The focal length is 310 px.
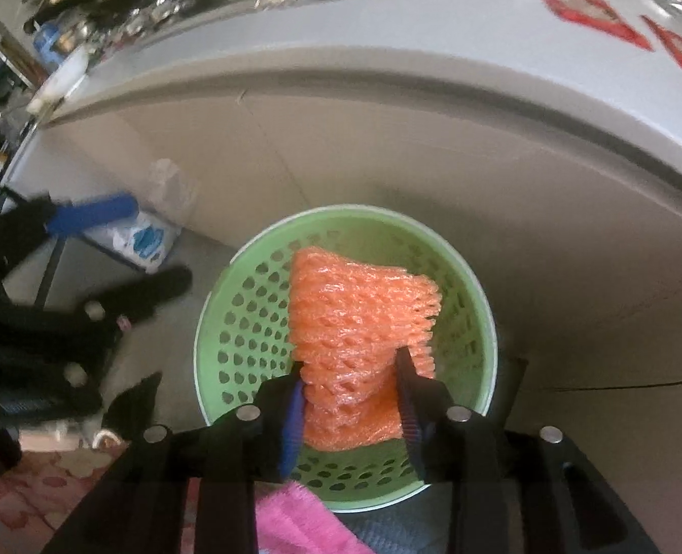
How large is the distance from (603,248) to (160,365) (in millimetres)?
1378

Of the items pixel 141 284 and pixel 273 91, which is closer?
pixel 141 284

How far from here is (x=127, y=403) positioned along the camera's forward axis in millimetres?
1070

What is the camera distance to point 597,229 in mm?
172

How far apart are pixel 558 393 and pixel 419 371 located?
1.676ft

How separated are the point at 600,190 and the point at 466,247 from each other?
0.174 metres

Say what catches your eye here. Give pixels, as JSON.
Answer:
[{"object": "orange foam fruit net", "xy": [356, 324]}]

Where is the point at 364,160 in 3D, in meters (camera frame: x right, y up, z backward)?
(0.020, 0.101, -0.259)

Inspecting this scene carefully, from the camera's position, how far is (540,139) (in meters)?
0.144

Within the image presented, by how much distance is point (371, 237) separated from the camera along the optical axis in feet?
1.005

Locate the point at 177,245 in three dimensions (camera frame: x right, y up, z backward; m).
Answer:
(-0.736, 0.144, -1.269)

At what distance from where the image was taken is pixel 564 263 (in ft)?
0.771

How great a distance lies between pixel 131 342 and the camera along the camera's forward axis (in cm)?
116.8

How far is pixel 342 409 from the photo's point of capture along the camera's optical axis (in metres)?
0.103

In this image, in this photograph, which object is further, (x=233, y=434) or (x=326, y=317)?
(x=326, y=317)

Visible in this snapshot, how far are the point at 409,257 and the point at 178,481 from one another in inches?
10.96

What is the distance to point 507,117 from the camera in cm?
14.7
